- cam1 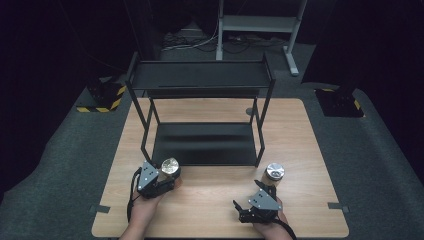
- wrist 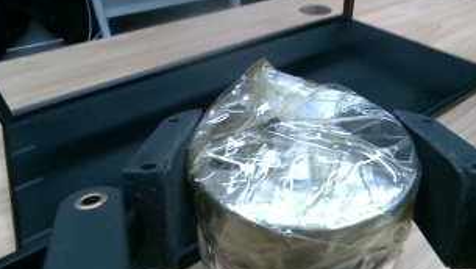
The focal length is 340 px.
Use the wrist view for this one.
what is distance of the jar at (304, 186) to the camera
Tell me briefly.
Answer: I'd say 7.1 cm.
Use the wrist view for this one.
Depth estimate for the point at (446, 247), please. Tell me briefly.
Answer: Roughly 7.4 cm.
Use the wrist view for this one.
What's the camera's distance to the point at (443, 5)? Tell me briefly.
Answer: It's about 50.9 cm away.
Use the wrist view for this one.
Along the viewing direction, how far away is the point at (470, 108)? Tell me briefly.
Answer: 28.8 cm from the camera.
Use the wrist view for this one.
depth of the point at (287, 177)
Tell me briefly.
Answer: Its depth is about 7.3 cm.
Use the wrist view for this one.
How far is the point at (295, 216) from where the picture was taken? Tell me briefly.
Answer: About 6.7 cm.
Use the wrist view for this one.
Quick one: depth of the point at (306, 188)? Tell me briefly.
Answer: I'd say 7.1 cm.
